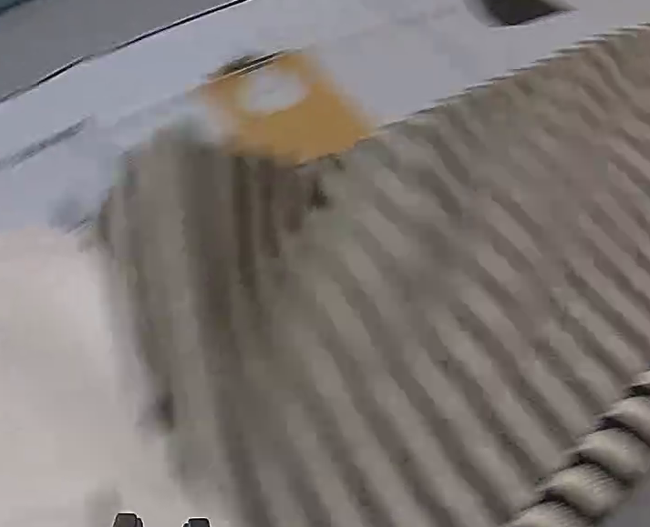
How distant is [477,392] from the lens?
8.25 inches

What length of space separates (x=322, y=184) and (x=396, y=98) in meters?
0.08

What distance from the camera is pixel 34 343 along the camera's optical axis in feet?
0.76

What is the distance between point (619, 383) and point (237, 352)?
128 mm

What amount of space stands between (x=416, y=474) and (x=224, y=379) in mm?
66

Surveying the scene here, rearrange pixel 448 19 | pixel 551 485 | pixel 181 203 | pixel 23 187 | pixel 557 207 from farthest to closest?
pixel 448 19
pixel 23 187
pixel 557 207
pixel 181 203
pixel 551 485

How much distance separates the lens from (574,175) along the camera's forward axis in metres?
0.27

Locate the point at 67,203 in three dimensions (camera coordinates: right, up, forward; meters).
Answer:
(-0.118, 0.030, 0.302)

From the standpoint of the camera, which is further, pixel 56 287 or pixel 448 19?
pixel 448 19

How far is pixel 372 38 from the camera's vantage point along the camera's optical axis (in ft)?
1.20

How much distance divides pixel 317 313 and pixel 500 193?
0.09 metres

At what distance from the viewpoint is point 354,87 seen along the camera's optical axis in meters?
0.34

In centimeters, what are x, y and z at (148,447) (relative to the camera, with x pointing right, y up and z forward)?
(-5.4, -5.7, 20.2)

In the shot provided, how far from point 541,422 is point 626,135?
0.15 metres

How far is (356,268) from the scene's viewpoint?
0.24m

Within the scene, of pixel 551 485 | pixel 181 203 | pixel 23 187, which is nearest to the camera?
pixel 551 485

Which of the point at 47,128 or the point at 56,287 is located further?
the point at 47,128

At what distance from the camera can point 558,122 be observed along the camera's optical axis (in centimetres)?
29.2

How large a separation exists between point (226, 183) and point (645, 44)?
242mm

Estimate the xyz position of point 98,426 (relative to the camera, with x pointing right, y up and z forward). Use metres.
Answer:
(-0.073, -0.053, 0.209)

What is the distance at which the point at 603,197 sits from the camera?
265 millimetres

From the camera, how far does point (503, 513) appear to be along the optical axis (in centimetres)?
18.6
